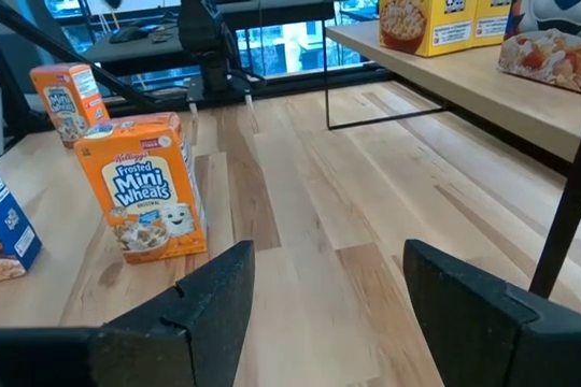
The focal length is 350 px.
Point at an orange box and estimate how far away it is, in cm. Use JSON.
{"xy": [132, 149], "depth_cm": 26.4}
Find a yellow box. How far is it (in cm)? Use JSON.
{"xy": [491, 20], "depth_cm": 27.3}
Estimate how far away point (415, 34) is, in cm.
27.6
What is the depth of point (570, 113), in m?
0.161
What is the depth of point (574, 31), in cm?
17.6
